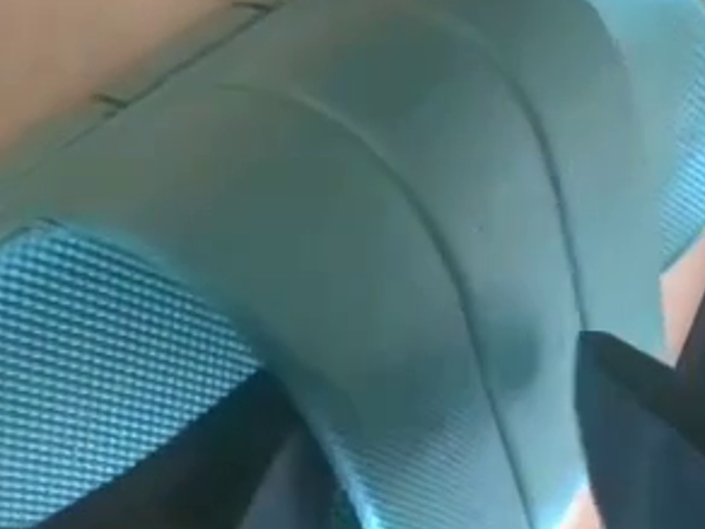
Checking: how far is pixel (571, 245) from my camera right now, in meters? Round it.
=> 0.12 m
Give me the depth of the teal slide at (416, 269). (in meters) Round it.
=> 0.10 m
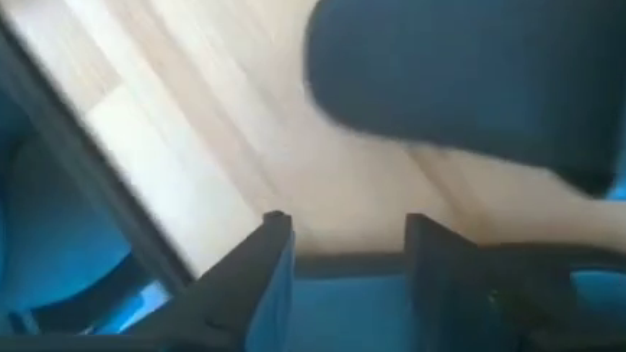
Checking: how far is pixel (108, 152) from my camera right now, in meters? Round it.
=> 0.32 m
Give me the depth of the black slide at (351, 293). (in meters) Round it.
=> 0.26 m
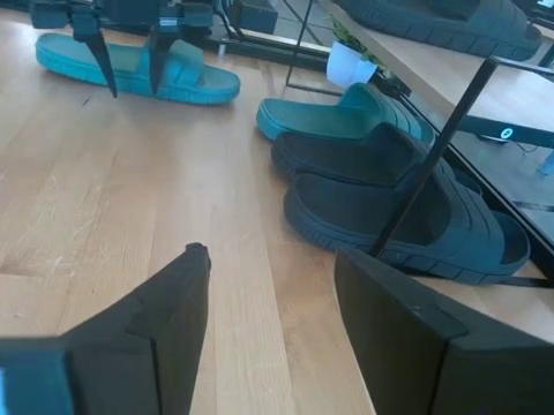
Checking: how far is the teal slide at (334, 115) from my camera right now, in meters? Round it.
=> 0.50 m
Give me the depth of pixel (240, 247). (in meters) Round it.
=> 0.31 m
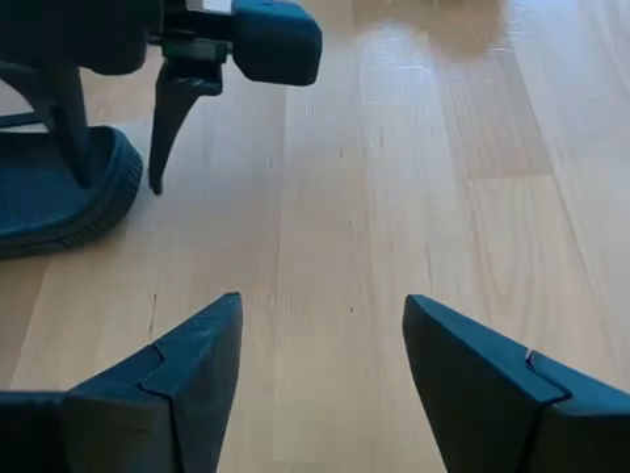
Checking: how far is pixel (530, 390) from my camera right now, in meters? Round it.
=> 0.06 m
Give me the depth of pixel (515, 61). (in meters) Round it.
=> 0.28 m
